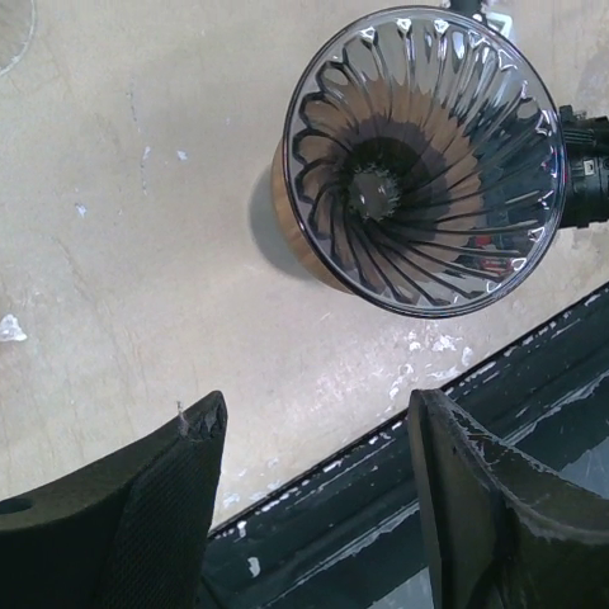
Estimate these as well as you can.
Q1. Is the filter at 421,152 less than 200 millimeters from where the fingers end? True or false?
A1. true

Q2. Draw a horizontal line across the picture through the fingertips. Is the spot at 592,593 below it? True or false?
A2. true

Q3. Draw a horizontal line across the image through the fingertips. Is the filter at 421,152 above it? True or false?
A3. true

